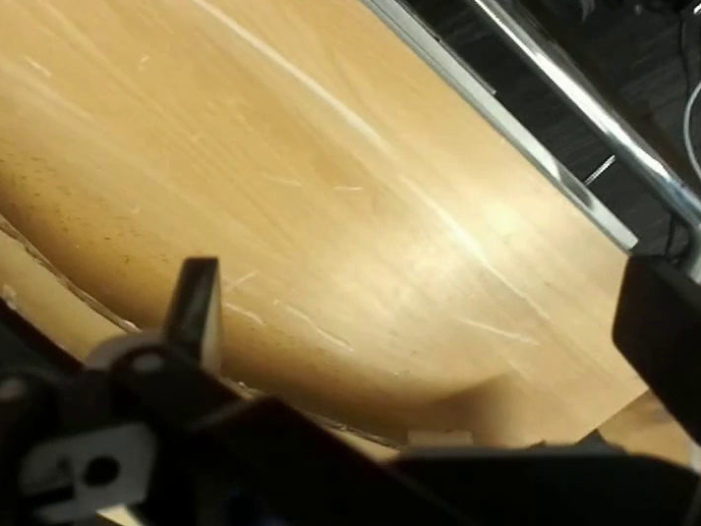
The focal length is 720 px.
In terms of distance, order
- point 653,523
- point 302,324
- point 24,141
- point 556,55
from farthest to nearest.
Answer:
point 302,324 > point 556,55 > point 24,141 > point 653,523

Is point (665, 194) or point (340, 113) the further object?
point (665, 194)

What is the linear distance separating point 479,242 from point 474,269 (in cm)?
2.2

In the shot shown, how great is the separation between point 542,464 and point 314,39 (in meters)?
0.37

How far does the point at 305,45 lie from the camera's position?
43.0cm

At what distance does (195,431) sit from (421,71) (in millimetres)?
386

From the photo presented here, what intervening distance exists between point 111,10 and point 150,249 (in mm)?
156

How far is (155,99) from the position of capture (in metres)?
0.44

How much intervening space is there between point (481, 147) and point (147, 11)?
8.94 inches

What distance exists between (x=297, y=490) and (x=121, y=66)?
395 millimetres

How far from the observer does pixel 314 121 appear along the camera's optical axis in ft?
1.49

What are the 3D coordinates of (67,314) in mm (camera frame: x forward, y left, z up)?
(451, 182, -33)

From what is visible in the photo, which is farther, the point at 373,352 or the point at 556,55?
the point at 373,352

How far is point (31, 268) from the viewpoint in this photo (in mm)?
447

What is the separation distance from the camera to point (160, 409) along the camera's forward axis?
0.10 metres

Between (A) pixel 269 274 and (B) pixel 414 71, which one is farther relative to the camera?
(A) pixel 269 274

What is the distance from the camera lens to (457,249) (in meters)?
0.51

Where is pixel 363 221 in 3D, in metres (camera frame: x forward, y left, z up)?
(0.493, -0.008, 0.028)

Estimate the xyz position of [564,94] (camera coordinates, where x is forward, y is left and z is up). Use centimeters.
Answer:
(49.6, -14.5, 11.5)

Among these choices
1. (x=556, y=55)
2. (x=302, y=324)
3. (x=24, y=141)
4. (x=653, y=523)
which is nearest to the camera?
(x=653, y=523)

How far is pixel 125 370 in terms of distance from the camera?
0.359 ft

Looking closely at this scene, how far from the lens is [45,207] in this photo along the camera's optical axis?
460mm

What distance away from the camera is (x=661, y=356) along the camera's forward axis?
0.494 ft
